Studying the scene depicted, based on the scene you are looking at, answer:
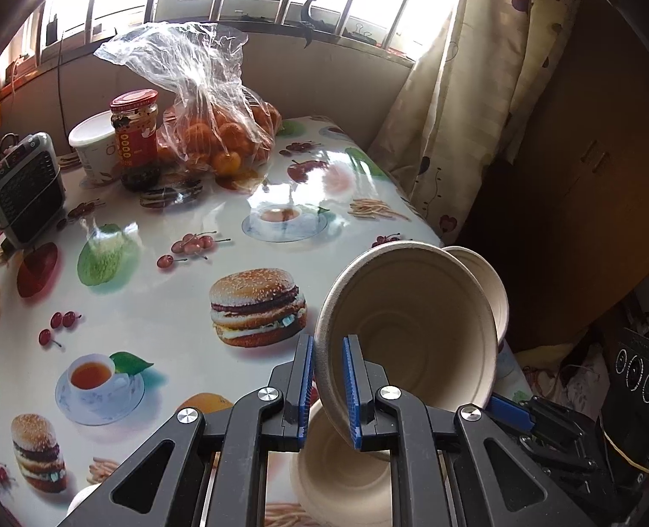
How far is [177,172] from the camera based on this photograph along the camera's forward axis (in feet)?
1.083

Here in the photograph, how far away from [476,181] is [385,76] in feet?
1.193

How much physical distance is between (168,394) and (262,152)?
33.6cm

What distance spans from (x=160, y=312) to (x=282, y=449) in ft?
0.665

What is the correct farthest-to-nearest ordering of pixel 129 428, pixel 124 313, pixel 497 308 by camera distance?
pixel 497 308 → pixel 124 313 → pixel 129 428

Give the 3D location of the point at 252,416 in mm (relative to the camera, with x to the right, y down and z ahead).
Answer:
(-22, 45, 67)

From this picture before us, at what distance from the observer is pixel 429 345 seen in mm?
177

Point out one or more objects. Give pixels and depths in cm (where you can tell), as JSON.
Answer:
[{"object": "large beige paper-pulp bowl", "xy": [406, 326], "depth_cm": 18.0}, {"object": "glossy counter", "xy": [309, 189], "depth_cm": 37.9}, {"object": "barred window", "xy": [250, 10]}]

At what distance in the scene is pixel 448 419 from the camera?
0.222 feet

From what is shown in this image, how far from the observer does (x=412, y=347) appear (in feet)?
0.584

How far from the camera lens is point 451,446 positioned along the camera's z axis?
61 millimetres

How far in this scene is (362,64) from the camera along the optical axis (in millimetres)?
507

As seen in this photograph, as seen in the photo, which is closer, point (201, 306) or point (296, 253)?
point (201, 306)

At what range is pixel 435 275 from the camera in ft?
0.546

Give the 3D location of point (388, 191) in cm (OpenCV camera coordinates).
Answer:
(10.5, -12.0, 41.6)

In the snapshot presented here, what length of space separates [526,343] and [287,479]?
3.386 ft

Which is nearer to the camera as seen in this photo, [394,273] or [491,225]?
[394,273]

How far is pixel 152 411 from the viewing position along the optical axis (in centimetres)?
15.6
